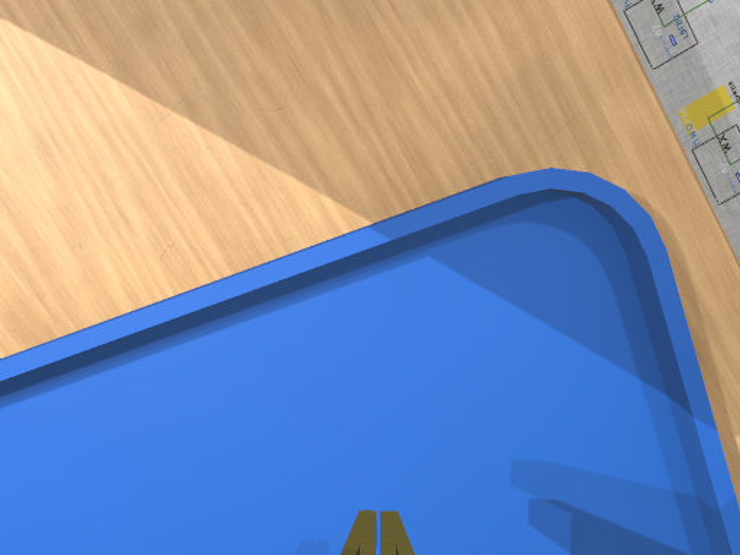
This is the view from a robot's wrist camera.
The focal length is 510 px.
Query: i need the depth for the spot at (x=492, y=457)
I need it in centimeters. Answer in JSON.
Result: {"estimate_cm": 17.5}
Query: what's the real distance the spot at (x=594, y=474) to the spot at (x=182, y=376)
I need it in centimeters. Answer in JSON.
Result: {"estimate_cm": 14.4}
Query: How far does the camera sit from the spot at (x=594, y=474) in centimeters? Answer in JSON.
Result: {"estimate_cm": 17.6}
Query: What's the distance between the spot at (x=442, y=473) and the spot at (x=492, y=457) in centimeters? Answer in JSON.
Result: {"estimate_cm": 1.8}
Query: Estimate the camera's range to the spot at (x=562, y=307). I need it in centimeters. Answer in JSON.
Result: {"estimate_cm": 16.7}
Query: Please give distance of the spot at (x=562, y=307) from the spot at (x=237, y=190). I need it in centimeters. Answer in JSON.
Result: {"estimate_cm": 11.2}
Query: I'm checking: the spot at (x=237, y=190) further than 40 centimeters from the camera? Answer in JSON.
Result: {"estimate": false}
